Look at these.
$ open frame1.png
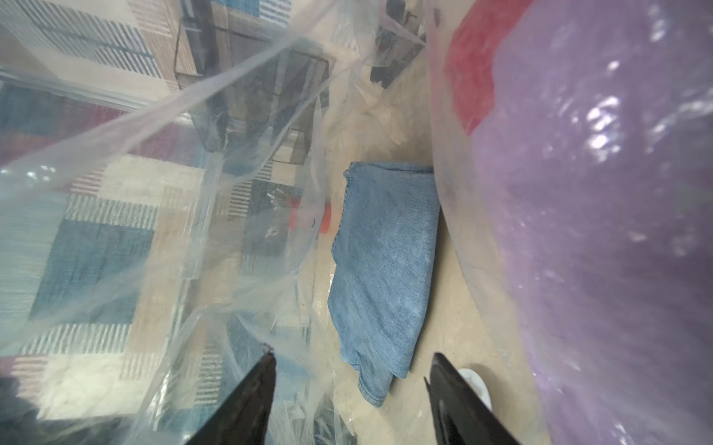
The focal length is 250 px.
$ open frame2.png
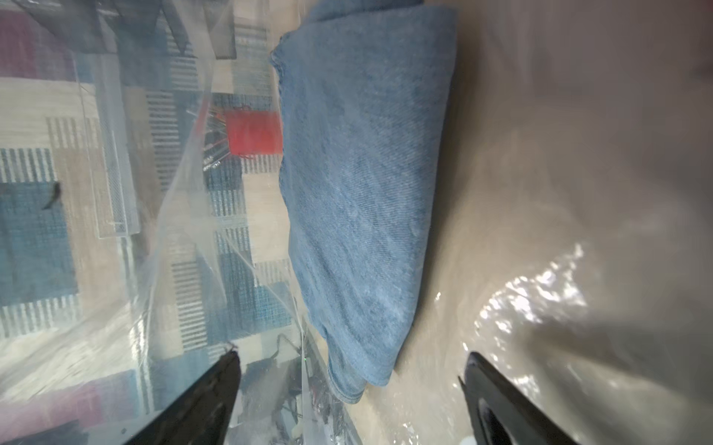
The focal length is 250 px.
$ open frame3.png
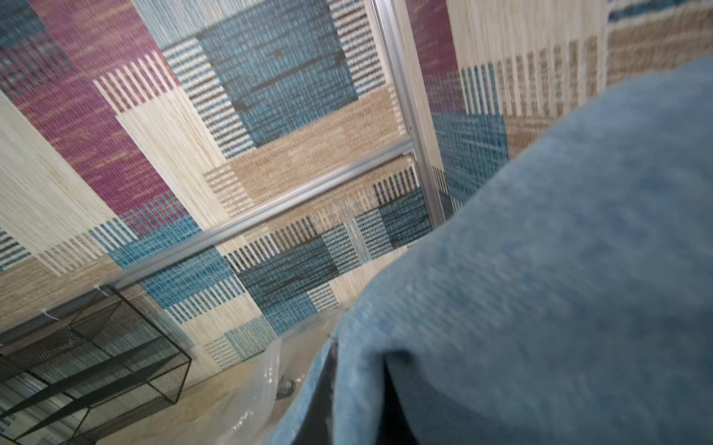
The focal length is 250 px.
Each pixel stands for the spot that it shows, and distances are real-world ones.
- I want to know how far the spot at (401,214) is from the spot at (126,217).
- 67.8 centimeters
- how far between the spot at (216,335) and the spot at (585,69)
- 92.0 centimeters
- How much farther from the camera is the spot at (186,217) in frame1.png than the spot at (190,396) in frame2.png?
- 73.7 centimeters
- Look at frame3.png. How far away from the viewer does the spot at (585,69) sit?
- 21.2 centimeters
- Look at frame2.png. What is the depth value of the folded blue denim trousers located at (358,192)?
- 15.1 centimeters
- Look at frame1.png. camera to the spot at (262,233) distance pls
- 88.9 centimeters
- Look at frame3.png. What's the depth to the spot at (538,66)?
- 25.3 centimeters
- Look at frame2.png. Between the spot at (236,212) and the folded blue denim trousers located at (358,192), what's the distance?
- 68.6 centimeters
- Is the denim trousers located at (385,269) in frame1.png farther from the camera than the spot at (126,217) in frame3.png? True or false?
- False
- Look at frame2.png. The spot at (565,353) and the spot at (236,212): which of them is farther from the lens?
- The spot at (236,212)
